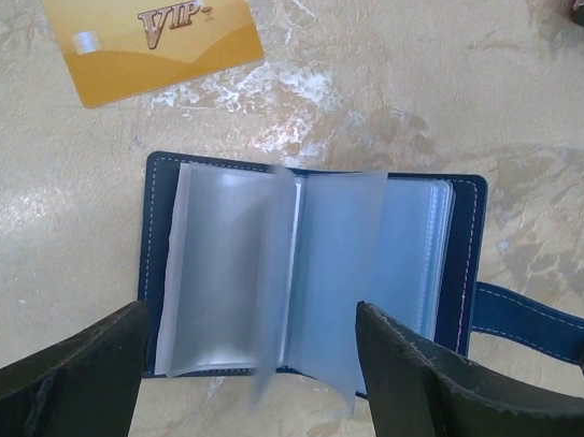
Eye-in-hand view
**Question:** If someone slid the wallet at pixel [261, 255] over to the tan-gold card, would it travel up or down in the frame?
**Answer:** up

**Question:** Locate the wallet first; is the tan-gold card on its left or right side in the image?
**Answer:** left

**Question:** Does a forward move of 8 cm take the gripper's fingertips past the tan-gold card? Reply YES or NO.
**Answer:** NO

